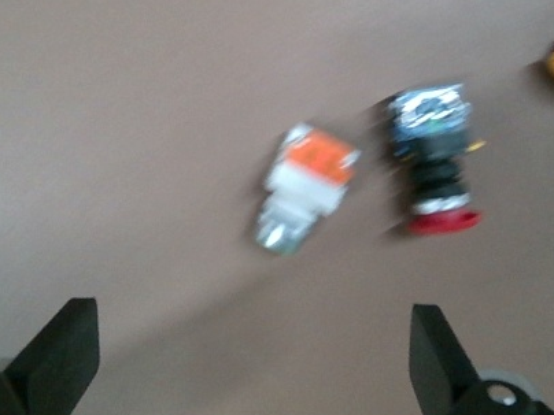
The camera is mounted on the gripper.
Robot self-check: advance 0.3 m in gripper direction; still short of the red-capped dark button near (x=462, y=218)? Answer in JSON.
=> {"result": false}
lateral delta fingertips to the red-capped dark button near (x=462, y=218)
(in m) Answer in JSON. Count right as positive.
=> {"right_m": 0.10}
